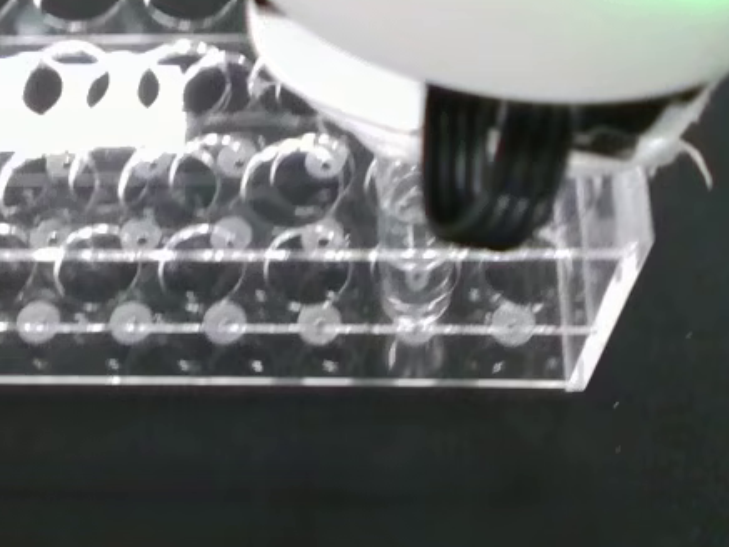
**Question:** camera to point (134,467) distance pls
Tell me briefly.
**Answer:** About 0.240 m.

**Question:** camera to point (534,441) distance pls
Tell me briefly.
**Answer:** About 0.240 m.

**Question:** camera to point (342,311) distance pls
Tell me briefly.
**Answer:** About 0.249 m.

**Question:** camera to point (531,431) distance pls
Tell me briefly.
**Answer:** About 0.241 m.

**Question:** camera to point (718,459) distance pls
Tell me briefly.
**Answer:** About 0.237 m.

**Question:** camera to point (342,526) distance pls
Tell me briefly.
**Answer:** About 0.232 m.

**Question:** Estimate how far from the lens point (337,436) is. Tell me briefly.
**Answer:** Depth: 0.242 m.

